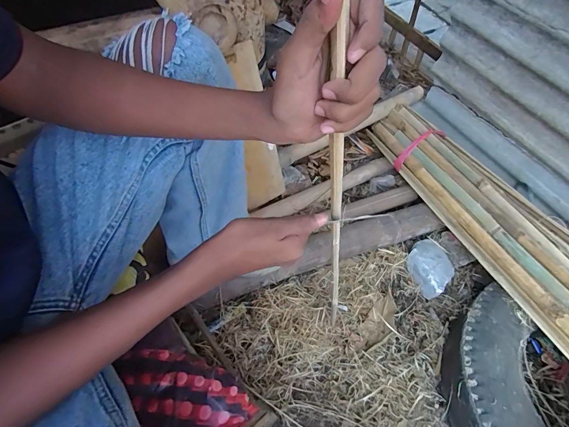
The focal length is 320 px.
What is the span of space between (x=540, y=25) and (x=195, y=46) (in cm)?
75.5

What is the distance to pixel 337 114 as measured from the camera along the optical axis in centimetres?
22.8

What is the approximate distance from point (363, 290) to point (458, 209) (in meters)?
0.294

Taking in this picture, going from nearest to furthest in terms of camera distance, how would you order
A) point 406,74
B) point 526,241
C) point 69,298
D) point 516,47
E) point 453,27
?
1. point 69,298
2. point 526,241
3. point 516,47
4. point 453,27
5. point 406,74

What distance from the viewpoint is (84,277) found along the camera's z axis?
16.98 inches

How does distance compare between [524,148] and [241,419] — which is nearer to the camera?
[241,419]

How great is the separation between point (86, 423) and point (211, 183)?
327 millimetres

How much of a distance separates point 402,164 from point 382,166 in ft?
0.326

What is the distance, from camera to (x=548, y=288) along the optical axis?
552 millimetres

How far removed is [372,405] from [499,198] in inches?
20.43

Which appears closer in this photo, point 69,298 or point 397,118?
point 69,298

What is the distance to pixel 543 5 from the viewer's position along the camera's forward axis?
631 millimetres

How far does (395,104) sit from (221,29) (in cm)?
62.2

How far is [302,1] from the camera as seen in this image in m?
1.383

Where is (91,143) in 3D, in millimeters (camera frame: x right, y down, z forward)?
(-219, -81, 398)

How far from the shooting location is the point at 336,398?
65.7 centimetres

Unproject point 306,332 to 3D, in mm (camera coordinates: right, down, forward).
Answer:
(51, 255, 684)

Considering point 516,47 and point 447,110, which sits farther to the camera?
point 447,110

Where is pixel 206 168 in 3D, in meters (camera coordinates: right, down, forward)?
(-0.109, -0.065, 0.480)

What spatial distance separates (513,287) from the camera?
0.602 m

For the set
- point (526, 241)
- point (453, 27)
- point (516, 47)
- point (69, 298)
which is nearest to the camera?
point (69, 298)

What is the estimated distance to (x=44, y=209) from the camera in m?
0.407

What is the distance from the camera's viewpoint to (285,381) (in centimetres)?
67.4
